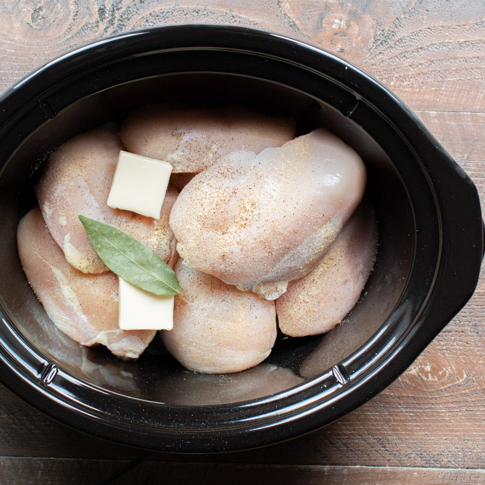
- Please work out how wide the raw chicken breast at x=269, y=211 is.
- roughly 9.9 cm
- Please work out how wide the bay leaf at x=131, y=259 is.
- roughly 3.0 cm
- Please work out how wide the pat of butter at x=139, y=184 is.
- roughly 3.9 cm
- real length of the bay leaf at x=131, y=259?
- around 9.0 cm
